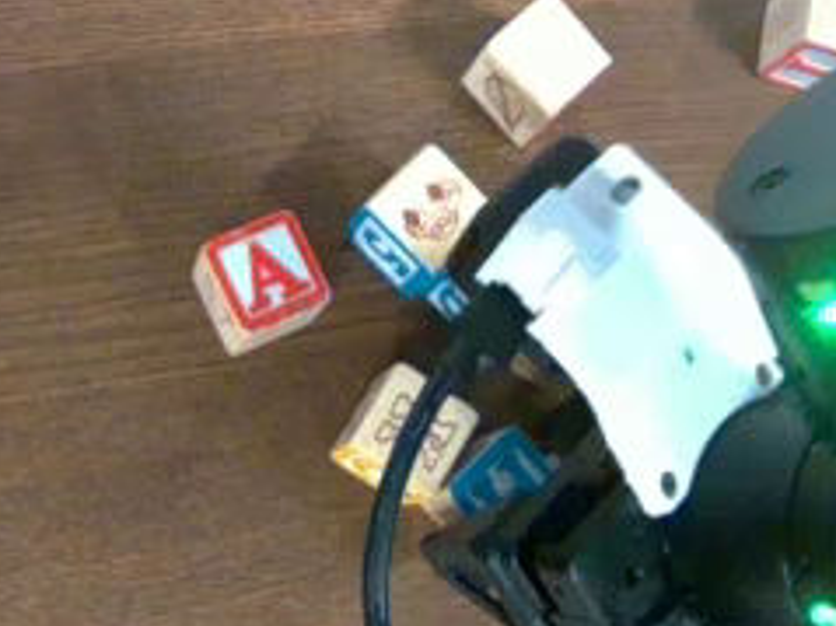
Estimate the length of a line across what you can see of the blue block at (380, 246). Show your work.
Physical size: about 3.2 cm
Edges: (353, 221), (427, 290)
Size in pixels = sqrt((427 - 353)^2 + (290 - 221)^2) = 101 px
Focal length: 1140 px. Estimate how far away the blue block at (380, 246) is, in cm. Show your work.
Depth = focal length * physical size / size in pixels = 1140 * 3.2 / 101 = 36.1 cm
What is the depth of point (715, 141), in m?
0.41
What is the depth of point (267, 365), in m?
0.37
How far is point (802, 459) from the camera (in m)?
0.24
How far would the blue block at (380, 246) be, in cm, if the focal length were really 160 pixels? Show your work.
Depth = focal length * physical size / size in pixels = 160 * 3.2 / 101 = 5.1 cm
